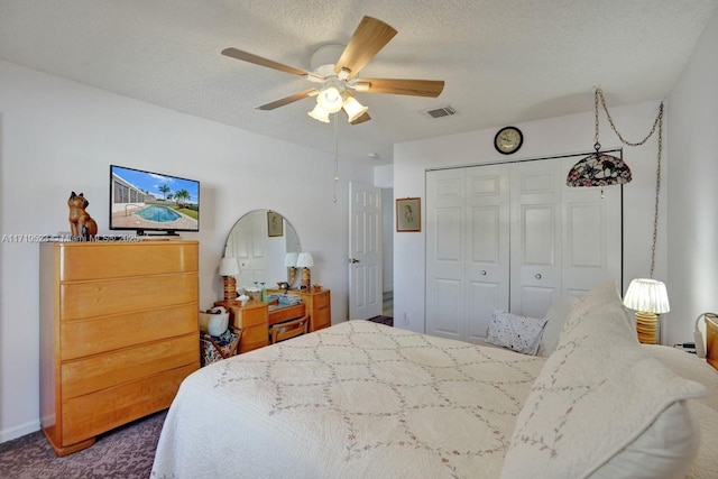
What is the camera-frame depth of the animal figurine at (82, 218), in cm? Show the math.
Opposite edges: (79, 192), (86, 239)
Physical size across the line of sight ≈ 31.0 cm
Apparent size = √((86 − 79)² + (239 − 192)²) = 48 px
Focal length ≈ 330 px
Depth = focal length × physical size / apparent size = 330 × 31.0 / 48 = 213.1 cm
